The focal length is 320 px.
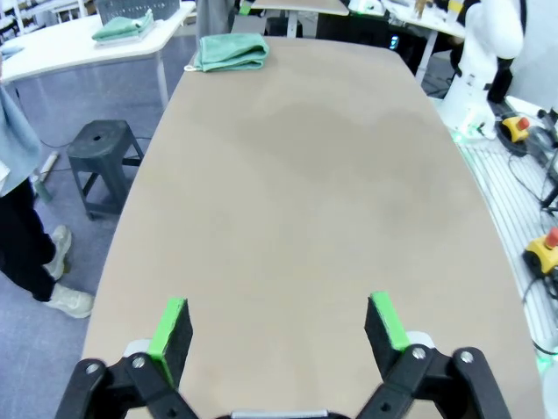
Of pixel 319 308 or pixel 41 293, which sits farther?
pixel 41 293

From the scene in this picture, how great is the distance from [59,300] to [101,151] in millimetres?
658

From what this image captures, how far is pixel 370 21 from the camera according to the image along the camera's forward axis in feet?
5.05

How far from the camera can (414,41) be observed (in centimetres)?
180.0

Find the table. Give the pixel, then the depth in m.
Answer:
(296,175), 0.494 m

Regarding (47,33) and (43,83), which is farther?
(43,83)

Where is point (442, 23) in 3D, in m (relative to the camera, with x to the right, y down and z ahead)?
(0.929, -1.063, 1.423)

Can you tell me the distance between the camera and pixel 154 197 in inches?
17.81

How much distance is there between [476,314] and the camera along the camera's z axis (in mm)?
358

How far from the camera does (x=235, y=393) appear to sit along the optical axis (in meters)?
0.29

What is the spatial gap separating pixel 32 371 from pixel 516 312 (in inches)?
64.93

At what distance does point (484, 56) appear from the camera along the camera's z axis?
0.67 meters

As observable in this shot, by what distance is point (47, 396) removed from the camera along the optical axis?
90.5 cm

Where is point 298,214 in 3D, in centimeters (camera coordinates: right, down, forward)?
(2.8, 0.7, 44.6)

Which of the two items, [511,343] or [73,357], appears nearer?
[511,343]

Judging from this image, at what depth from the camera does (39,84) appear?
94.15 inches

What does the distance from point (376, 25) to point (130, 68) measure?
217.1 centimetres

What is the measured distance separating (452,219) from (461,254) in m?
0.07
